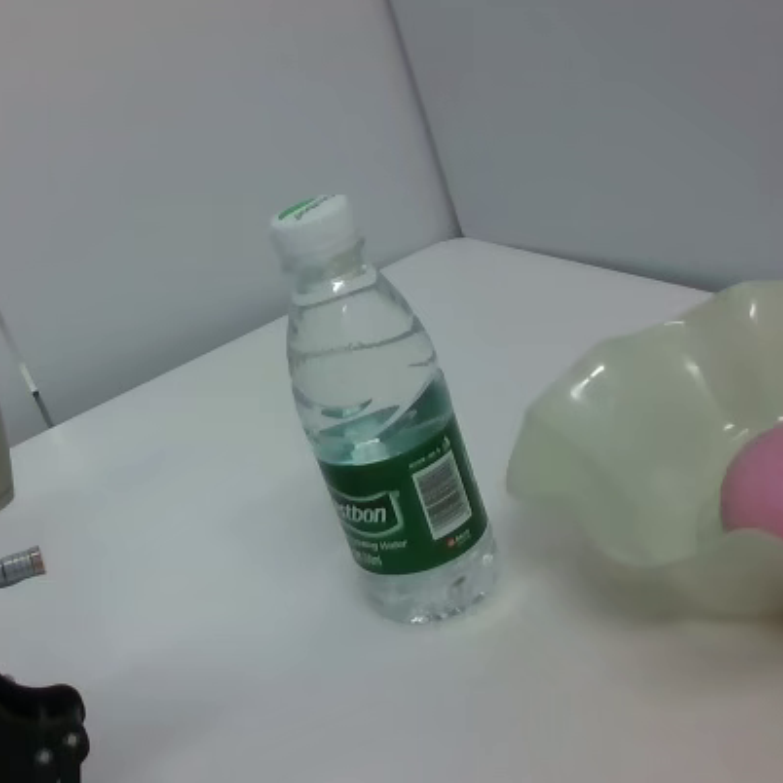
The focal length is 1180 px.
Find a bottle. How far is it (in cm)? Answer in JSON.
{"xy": [372, 404], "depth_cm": 45.3}
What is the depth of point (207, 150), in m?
0.868
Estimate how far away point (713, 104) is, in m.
0.624
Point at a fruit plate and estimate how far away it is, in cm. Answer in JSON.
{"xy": [630, 443], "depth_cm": 51.8}
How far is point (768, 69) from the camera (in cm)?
58.1
